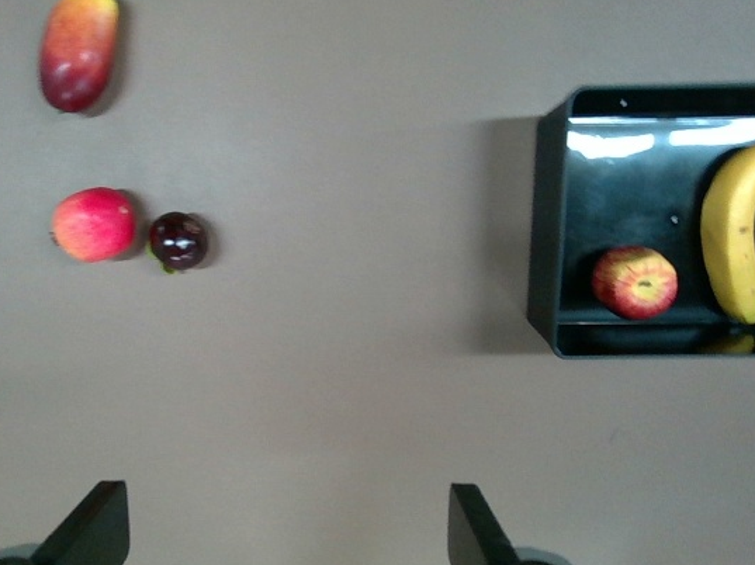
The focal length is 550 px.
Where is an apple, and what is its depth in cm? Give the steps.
Position in the image: (634, 278)
Opposite edges: (634, 246), (634, 319)
Span in the image = 319 - 246 = 73 px
Physical span ≈ 7.2 cm
Depth = focal length × physical span / span in the image = 550 × 7.2 / 73 = 54.2 cm
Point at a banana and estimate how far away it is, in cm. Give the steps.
Position in the image: (737, 186)
Opposite edges: (731, 316), (735, 153)
Span in the image = √((735 - 731)² + (316 - 153)²) = 163 px
Physical span ≈ 16.5 cm
Depth = focal length × physical span / span in the image = 550 × 16.5 / 163 = 55.7 cm
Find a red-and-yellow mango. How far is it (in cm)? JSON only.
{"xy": [82, 26], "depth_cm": 50.9}
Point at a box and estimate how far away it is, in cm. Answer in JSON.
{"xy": [629, 155], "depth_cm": 56.3}
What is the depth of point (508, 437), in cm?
62.5
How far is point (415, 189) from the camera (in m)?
0.577
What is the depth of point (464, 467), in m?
0.634
